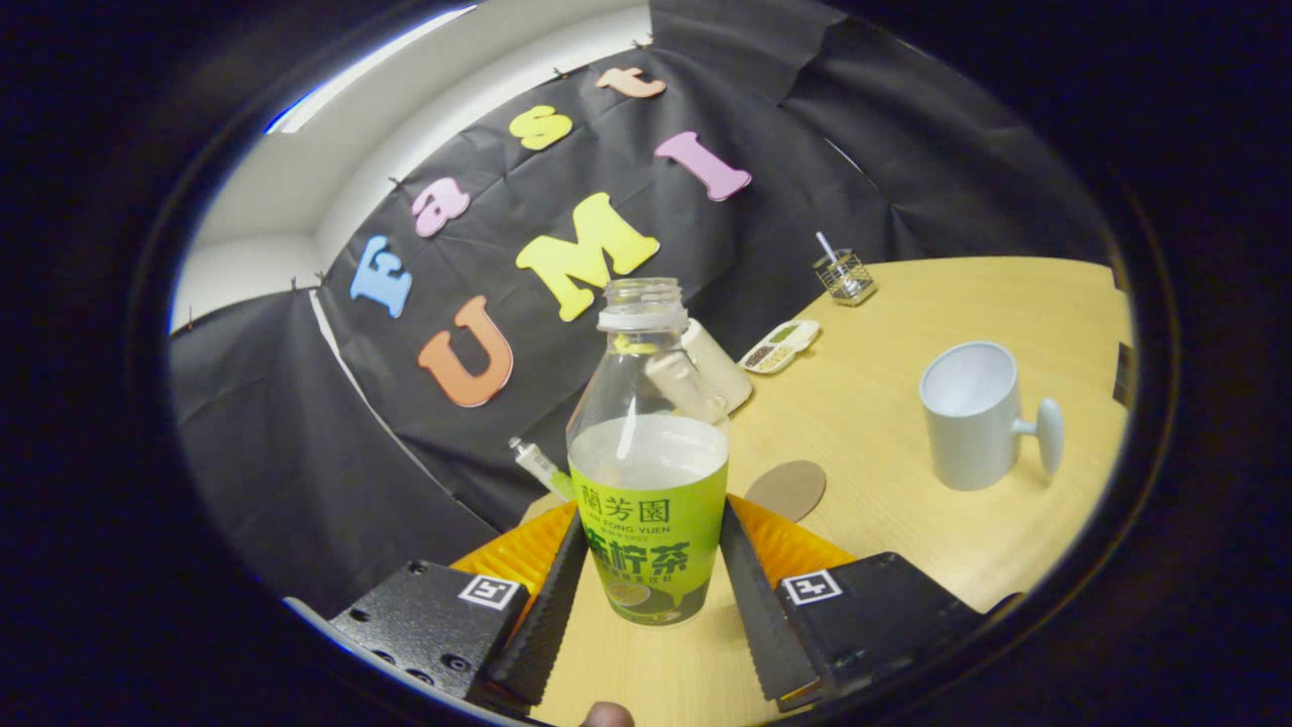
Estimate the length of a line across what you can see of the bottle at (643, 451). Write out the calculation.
Real size ~ 5.1 cm
Edges: (567, 451), (728, 451)
Size in the image = 728 - 567 = 161 px
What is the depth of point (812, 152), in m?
0.695
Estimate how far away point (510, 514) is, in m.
0.873
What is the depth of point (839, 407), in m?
0.357
